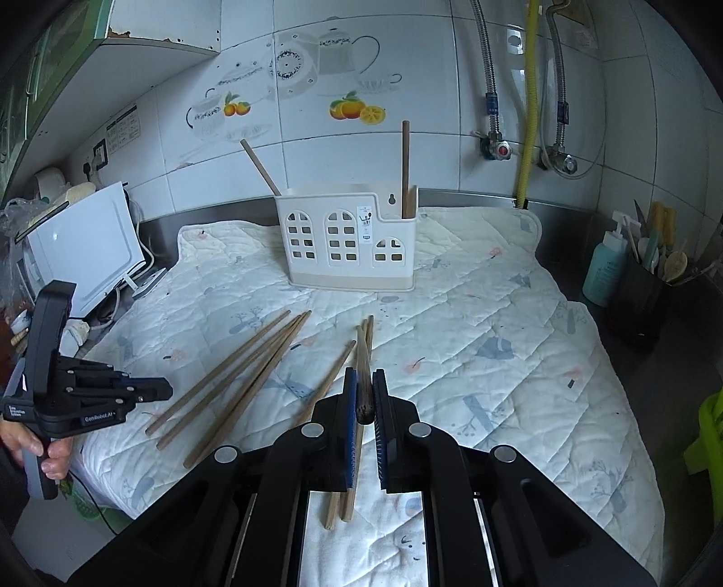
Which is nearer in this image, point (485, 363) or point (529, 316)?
point (485, 363)

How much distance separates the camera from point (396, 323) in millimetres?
334

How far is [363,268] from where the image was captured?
38.1cm

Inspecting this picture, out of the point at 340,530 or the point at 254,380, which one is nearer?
the point at 340,530

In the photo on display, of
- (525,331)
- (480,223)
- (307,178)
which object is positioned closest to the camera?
(525,331)

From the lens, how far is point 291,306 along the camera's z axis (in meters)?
0.376

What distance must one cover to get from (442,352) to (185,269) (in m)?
0.542

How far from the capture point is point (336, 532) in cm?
14.5

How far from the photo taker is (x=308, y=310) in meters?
0.357

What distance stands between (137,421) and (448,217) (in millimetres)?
548

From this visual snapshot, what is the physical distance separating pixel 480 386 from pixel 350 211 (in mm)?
252

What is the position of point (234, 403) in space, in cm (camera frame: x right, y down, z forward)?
(-12.3, 9.4, 24.0)

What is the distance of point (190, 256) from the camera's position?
0.561 metres

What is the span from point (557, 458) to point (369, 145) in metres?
0.523

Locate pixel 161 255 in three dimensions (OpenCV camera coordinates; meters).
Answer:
(-0.558, -0.144, 0.624)

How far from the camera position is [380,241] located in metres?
0.356

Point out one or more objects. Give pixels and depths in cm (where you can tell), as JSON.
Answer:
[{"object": "cream utensil holder", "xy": [348, 244], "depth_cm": 36.5}, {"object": "teal bottle", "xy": [603, 271]}, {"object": "white appliance", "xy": [86, 244]}]

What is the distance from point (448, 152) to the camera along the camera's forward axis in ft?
1.393
